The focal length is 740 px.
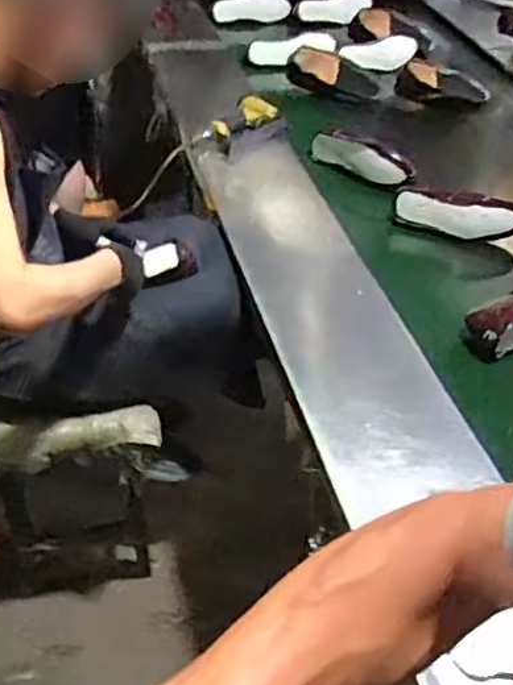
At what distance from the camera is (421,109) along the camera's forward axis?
198.7cm

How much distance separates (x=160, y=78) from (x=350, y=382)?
137.6 centimetres

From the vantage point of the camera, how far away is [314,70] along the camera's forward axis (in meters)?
2.01

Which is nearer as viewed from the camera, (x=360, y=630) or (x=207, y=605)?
(x=360, y=630)

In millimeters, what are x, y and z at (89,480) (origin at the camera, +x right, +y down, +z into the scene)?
(-368, 303, 1630)

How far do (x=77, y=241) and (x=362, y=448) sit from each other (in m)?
0.64

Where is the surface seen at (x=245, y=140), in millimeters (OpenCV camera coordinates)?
(-24, -465, 1711)

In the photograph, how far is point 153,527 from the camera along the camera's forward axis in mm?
1686

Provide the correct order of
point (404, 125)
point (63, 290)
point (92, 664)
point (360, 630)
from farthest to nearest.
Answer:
1. point (404, 125)
2. point (92, 664)
3. point (63, 290)
4. point (360, 630)

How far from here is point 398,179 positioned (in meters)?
1.61

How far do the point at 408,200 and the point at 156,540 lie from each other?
93.1 cm

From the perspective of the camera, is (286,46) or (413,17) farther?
(413,17)

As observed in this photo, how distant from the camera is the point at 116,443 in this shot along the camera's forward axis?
4.271 ft

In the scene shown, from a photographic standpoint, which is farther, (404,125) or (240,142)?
(404,125)

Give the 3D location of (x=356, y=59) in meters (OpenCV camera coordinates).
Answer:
(0.285, -0.803, 2.110)

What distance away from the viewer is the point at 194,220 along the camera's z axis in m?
1.45

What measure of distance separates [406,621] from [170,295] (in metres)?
0.97

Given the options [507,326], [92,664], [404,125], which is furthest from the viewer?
[404,125]

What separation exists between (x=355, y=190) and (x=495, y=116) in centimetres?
59.8

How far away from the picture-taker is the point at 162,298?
1306 millimetres

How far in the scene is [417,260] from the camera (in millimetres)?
1456

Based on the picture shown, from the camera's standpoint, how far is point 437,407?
1.12m

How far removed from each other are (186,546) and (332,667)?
1.32 meters
